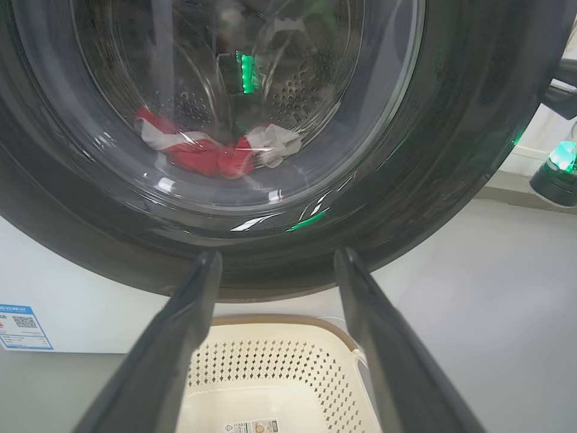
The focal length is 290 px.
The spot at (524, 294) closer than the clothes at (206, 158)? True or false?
False.
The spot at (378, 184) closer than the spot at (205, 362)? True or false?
True.
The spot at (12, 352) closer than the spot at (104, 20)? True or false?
False.
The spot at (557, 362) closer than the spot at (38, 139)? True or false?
False.
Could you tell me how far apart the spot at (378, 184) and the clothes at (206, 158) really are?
0.202m.
